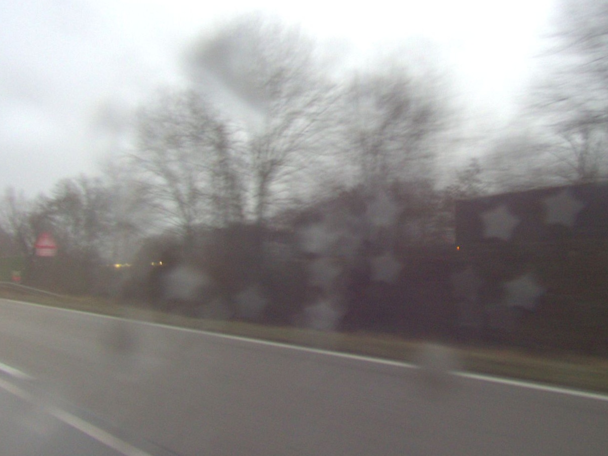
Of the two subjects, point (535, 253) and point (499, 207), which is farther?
point (499, 207)

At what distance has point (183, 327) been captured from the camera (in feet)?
36.7

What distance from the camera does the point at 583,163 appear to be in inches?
478

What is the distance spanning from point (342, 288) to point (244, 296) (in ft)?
10.9

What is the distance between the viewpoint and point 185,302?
18159 mm

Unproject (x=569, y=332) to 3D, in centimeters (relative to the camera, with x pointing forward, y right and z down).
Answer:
(936, 530, 202)

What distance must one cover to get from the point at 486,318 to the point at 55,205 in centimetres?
6138

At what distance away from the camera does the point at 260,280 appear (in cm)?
1649

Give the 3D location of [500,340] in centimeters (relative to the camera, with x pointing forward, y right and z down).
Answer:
(1038, 430, 237)

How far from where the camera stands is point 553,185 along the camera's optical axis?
39.1 ft

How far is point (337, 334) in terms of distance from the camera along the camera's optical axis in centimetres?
1368

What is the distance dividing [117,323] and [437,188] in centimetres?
881

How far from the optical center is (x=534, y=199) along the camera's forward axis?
1146cm

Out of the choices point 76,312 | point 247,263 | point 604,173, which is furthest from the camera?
point 247,263

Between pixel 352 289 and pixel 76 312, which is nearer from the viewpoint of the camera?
pixel 352 289

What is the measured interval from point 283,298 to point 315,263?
1.80 meters

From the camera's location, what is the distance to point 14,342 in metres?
9.88

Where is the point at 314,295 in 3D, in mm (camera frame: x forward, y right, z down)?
(14315, 317, 1903)

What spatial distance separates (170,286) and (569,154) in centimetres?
1452

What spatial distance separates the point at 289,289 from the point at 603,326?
8370mm

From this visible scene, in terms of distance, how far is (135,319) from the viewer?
1317 cm

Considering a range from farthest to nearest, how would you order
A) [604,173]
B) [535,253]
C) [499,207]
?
[604,173] > [499,207] > [535,253]

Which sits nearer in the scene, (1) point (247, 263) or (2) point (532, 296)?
(2) point (532, 296)
